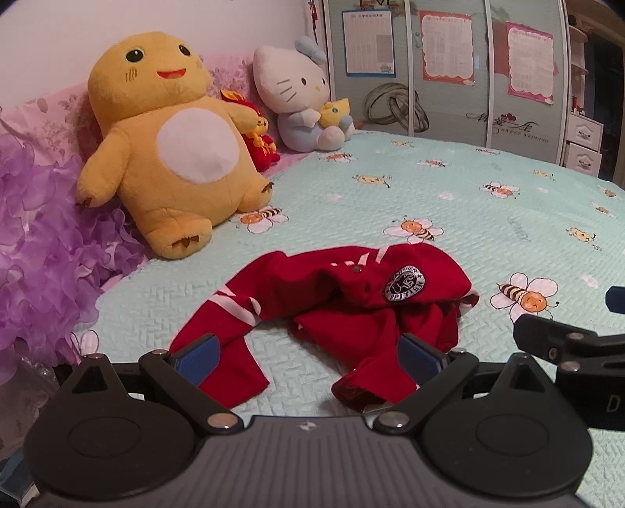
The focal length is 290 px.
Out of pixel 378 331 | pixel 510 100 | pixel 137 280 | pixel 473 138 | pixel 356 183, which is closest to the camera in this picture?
pixel 378 331

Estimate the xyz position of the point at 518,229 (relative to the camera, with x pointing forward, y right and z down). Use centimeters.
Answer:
(64.4, 57.8, -9.9)

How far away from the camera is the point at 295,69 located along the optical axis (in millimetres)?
1096

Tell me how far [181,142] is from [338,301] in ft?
1.674

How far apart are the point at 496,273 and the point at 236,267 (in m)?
0.549

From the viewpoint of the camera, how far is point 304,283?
1.371 feet

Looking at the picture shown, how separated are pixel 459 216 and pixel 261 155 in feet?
2.511

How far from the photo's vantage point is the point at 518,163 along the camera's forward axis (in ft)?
3.615

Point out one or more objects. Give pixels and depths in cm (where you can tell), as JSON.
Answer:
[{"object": "small red garment", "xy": [332, 308], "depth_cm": 43.2}, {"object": "bee-print bedspread", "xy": [391, 195], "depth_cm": 84.0}, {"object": "white cat plush", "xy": [304, 97], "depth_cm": 115.0}, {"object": "small red plush", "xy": [262, 136]}, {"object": "big yellow plush toy", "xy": [168, 148], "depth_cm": 57.9}]

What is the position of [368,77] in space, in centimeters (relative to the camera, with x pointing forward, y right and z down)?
(207.7, 51.7, -160.0)

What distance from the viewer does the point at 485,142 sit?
1951mm

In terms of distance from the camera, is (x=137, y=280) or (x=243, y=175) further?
(x=243, y=175)

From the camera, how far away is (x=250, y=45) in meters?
1.261

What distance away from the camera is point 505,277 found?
1.659 ft

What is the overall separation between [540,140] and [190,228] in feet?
8.550

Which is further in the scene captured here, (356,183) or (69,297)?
(356,183)

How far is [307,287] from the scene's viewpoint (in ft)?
1.377

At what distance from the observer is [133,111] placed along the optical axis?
1.733ft
